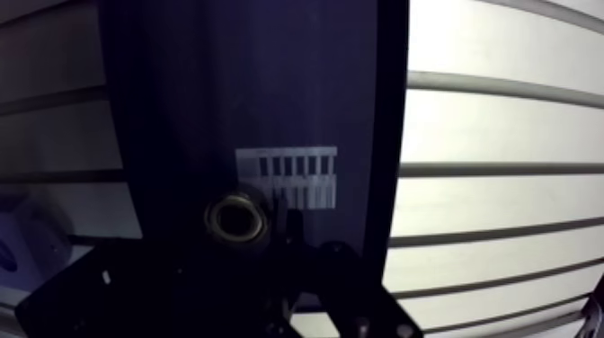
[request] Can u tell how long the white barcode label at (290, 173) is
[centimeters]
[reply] around 4.9 centimeters
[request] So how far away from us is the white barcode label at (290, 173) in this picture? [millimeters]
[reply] around 175 millimeters
